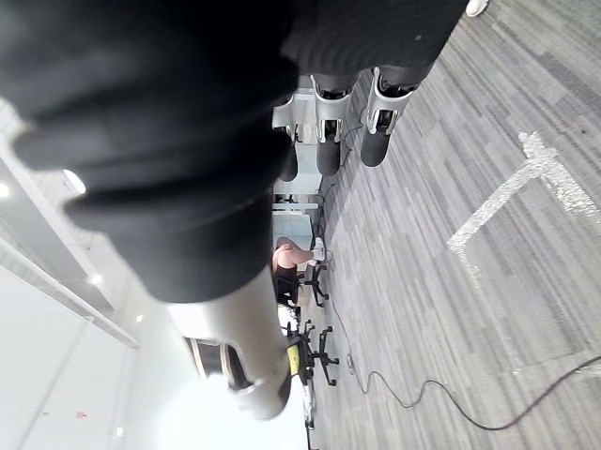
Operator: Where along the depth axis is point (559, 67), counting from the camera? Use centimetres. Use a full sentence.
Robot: The camera is separated from point (559, 67) by 72.2 centimetres.
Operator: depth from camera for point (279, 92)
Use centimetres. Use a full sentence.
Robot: The camera is separated from point (279, 92) by 6.2 centimetres.
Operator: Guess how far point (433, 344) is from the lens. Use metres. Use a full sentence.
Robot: The distance between the lens and point (433, 344) is 1.269 metres.
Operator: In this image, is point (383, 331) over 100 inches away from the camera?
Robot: Nope
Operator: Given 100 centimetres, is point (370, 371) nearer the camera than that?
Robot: Nope
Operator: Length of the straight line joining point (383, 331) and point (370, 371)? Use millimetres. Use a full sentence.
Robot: The 3D distance between point (383, 331) and point (370, 371) comes to 406 millimetres.
